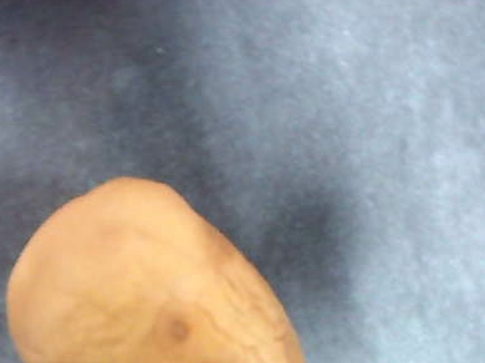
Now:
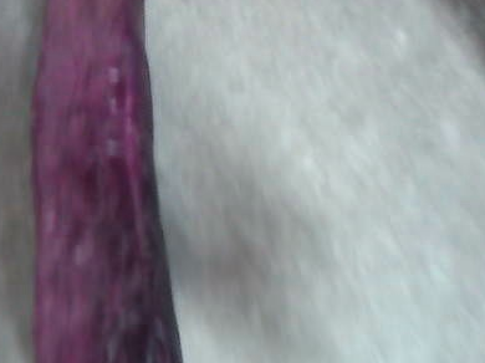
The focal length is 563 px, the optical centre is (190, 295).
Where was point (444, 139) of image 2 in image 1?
out of view
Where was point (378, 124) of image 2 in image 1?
out of view
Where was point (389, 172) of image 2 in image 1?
out of view
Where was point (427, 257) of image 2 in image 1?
out of view
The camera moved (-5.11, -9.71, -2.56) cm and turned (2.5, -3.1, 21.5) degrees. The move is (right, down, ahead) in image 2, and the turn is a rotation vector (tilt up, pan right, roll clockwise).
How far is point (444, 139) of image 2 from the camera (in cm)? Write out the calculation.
In image 1: out of view, so can't triangulate
Depth by eye ≈ 19.4 cm
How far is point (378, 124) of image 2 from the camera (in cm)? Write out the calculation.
In image 1: out of view, so can't triangulate
Depth by eye ≈ 19.2 cm
